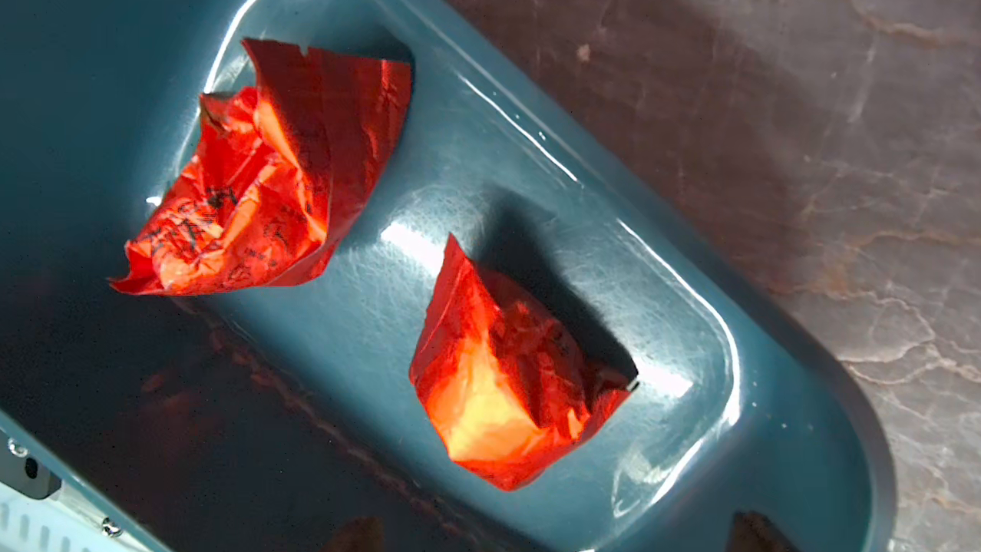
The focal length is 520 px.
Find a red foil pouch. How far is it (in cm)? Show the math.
Position in the image: (258, 211)
Edge pixels: (212, 292), (332, 53)
Size in the image = √((332 − 212)² + (292 − 53)²) = 267 px
Physical size ≈ 7.7 cm
Depth = focal length × physical size ÷ size in the image = 520 × 7.7 ÷ 267 = 15.0 cm
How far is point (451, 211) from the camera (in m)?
0.18
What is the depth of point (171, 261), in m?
0.15
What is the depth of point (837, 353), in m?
0.17
